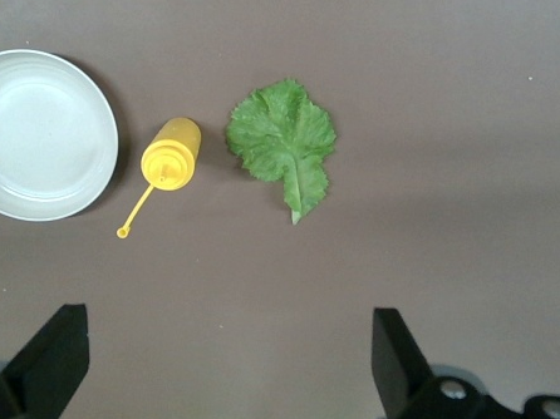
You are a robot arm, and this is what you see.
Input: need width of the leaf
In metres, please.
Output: 0.139 metres.
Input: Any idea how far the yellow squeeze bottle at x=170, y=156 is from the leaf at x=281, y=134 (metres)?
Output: 0.157 metres.
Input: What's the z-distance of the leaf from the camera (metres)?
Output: 0.547 metres.
